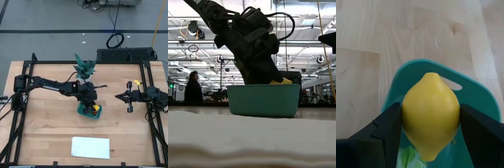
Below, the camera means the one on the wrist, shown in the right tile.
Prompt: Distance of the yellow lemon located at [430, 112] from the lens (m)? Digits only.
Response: 0.092

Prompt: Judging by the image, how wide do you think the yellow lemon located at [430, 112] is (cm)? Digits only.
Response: 4.4

